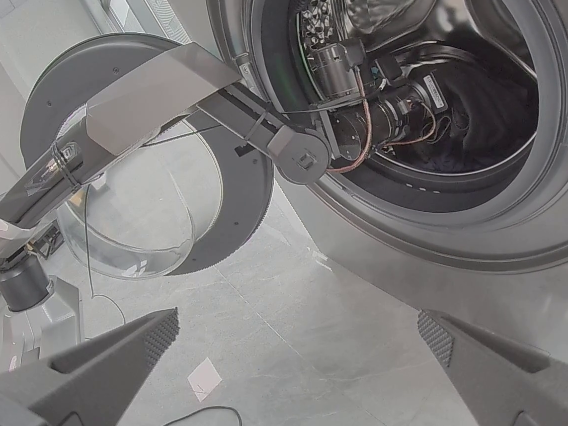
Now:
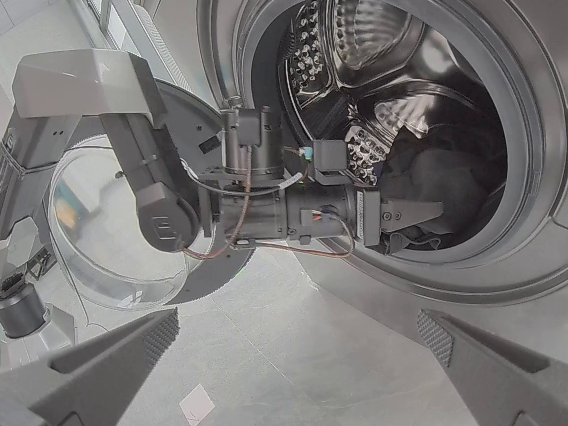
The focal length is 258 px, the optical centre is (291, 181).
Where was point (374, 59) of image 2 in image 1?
[386, 23]
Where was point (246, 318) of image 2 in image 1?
[253, 290]
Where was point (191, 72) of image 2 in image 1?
[196, 31]
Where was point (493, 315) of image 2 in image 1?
[512, 287]
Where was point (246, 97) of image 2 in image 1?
[257, 53]
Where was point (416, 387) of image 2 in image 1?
[426, 361]
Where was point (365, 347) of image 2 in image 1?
[374, 319]
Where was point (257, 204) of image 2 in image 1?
moved
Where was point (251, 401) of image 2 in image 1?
[258, 373]
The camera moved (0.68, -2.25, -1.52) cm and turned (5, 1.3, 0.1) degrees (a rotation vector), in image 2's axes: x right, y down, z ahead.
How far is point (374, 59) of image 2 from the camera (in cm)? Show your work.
In image 1: (386, 23)
Lens distortion: too large to triangulate
Estimated depth ≈ 46.2 cm
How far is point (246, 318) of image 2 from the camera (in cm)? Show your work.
In image 1: (253, 290)
Lens distortion: too large to triangulate
Estimated depth ≈ 68.3 cm
